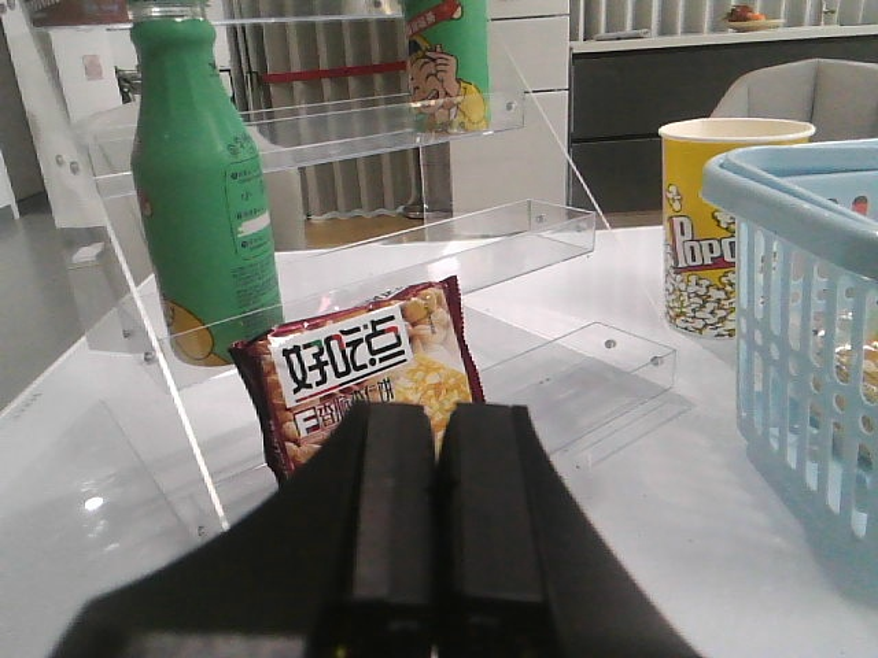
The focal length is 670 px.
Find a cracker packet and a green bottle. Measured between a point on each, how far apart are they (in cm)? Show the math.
Cracker packet: at (364, 370), depth ~ 36.8 cm
Green bottle: at (203, 192), depth ~ 34.2 cm
Offset across the image ~ 12.2 cm
Depth offset = 36.8 - 34.2 = 2.6 cm
Straight-line distance = sqrt(offset across the image**2 + depth offset**2) = sqrt(12.2**2 + 2.6**2) = 12.5 cm
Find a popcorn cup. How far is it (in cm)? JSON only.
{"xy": [715, 225], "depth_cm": 55.8}
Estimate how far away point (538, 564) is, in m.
0.074
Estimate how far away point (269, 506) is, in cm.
8.1
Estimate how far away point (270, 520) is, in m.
0.078
